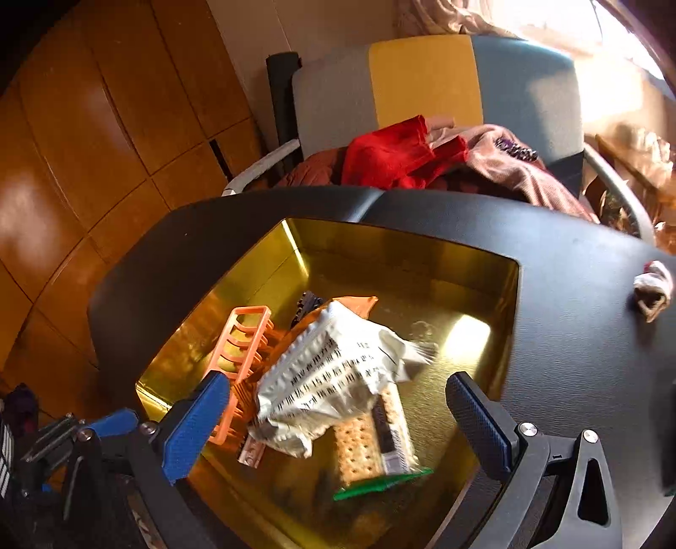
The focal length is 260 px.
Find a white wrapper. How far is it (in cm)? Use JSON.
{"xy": [338, 372], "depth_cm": 12.4}
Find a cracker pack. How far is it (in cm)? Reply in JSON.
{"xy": [368, 448], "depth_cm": 14.2}
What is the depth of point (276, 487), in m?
0.158
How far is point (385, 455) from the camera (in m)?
0.136
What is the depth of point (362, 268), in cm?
29.2
